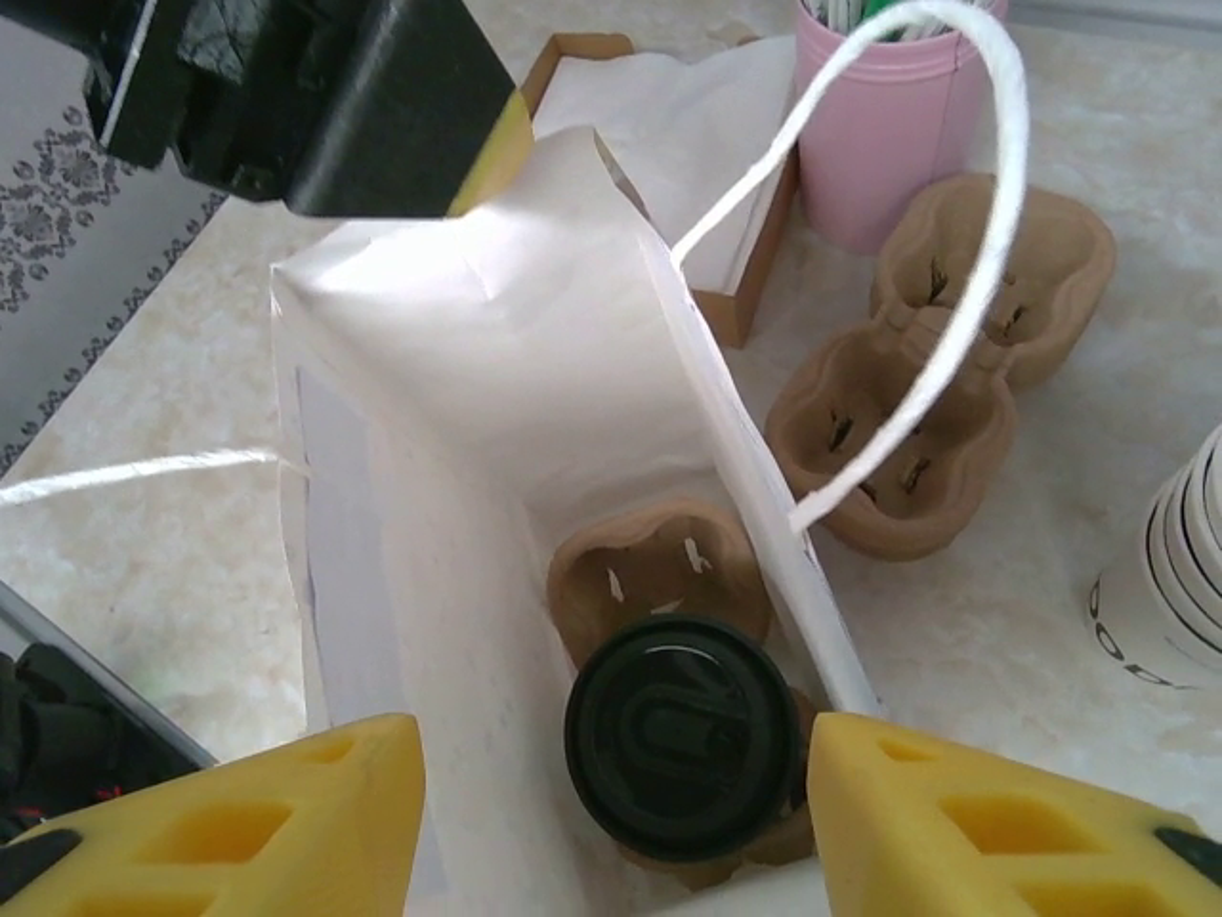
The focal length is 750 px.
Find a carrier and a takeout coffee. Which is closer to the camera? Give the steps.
Carrier: pixel (650, 575), depth ~ 38.5 cm
Takeout coffee: pixel (682, 734), depth ~ 27.1 cm
Comparison: 27.1 < 38.5
Closer to the camera: takeout coffee
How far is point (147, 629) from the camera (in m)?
0.509
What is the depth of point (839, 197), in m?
0.459
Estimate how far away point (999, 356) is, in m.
0.366
